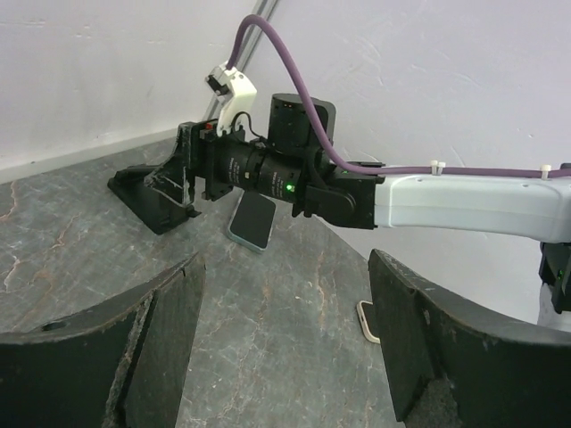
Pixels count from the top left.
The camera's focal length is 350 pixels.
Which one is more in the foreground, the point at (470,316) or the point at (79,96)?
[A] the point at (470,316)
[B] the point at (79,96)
A
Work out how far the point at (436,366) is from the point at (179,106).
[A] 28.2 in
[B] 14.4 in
A
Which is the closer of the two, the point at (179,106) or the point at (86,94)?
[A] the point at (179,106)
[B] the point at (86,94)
B
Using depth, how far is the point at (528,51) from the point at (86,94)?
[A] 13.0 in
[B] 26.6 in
B
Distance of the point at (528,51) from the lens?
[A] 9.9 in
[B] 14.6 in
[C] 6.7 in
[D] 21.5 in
D
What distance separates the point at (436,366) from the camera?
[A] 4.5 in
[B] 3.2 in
B
